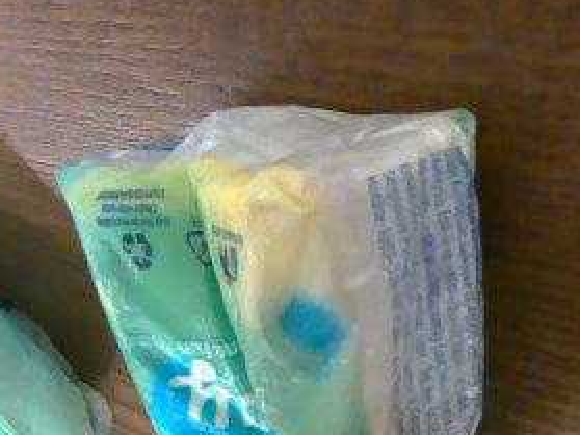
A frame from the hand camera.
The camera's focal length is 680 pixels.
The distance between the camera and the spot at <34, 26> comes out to 5.1 in.
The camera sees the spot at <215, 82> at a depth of 4.2 in.
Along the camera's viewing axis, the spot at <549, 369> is 3.3 in out.
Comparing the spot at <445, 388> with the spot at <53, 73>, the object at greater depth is the spot at <53, 73>.
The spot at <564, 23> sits 2.8 in from the camera.
